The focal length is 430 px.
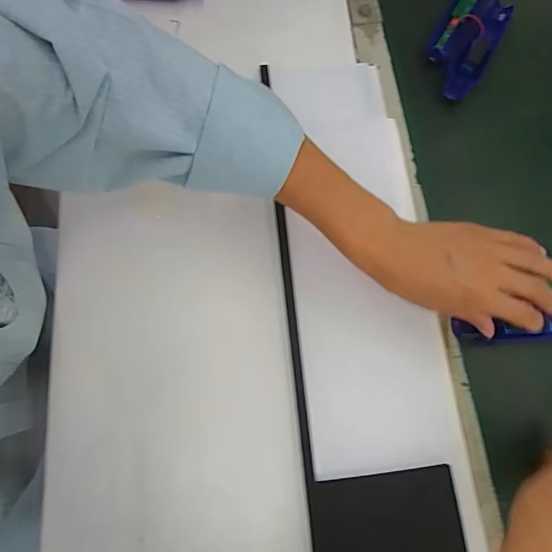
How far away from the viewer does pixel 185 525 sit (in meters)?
0.39

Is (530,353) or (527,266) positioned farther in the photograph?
(530,353)

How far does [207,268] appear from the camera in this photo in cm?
46.2

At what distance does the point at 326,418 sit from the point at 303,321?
96 mm

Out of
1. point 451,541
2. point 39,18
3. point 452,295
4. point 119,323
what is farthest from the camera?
point 119,323

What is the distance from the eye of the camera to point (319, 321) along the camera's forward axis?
455 mm

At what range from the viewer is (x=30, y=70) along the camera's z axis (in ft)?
0.78

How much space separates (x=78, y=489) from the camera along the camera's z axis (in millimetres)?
401

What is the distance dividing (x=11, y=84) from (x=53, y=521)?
1.143 ft

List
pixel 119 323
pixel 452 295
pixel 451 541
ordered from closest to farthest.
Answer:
pixel 452 295, pixel 451 541, pixel 119 323

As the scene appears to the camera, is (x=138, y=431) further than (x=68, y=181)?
Yes

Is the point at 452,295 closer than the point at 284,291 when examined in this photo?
Yes

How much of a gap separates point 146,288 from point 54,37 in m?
0.28

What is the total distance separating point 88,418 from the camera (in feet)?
1.41

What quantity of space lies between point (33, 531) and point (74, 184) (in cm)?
41.3

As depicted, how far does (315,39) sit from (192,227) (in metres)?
0.27

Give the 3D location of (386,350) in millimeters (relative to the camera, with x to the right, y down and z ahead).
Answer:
(113, 74, 442)

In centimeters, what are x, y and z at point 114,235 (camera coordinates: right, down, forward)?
(-16.8, -4.3, 44.6)

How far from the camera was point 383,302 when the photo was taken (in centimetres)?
44.6

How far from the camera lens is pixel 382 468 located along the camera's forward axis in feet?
1.32

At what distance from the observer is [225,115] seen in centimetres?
29.1

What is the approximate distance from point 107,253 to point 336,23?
0.38 meters

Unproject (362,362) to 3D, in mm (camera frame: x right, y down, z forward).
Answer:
(88, 86, 444)
